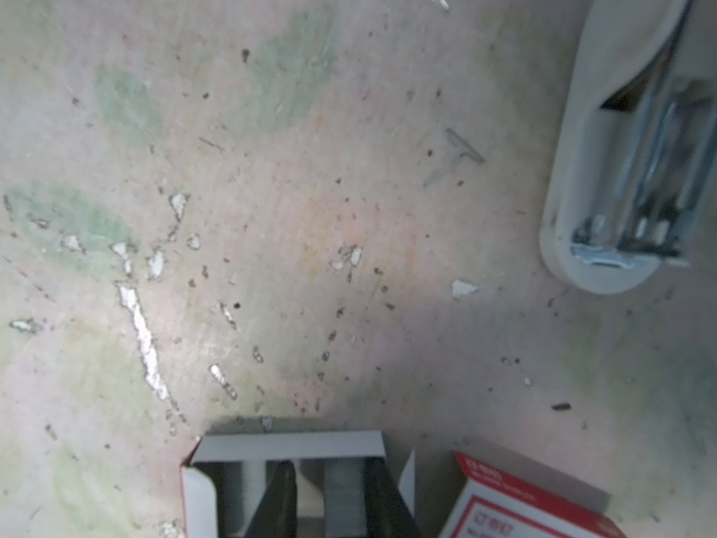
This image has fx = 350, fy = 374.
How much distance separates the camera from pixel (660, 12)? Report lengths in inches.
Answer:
2.8in.
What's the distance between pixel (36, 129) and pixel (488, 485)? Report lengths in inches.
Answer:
5.6in.
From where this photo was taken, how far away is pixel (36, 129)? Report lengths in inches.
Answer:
3.2in.
